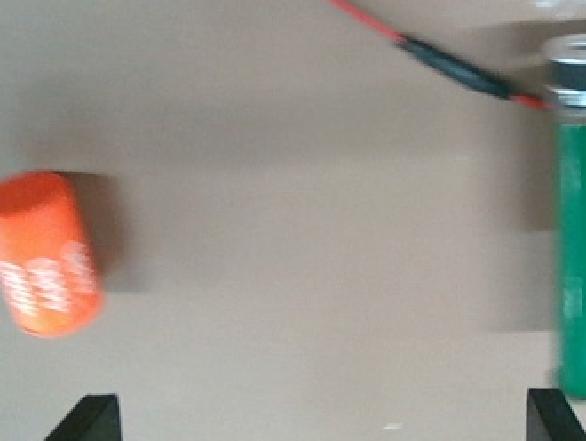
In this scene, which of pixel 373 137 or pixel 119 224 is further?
pixel 119 224

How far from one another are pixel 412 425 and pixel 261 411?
101mm

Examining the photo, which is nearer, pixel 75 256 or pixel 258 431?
pixel 75 256

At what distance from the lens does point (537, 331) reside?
15.70 inches

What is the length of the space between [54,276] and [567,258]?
0.264 metres

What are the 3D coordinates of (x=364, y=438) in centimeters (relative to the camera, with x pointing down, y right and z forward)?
(14.6, 5.0, 47.9)

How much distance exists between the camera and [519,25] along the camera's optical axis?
29.7 cm

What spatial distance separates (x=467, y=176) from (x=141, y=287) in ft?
0.690

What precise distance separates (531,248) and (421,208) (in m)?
0.065

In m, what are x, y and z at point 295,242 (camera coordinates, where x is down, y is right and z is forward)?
(0.012, 0.002, 0.394)

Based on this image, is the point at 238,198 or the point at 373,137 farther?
the point at 238,198

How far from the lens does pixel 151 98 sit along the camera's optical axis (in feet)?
1.172

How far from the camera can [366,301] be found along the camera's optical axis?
408 millimetres

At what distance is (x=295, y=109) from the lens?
345mm

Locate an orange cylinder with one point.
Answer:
(39, 251)

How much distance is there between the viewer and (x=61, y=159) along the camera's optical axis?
0.391 metres

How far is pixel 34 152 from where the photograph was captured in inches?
15.41

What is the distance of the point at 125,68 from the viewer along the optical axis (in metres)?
0.350
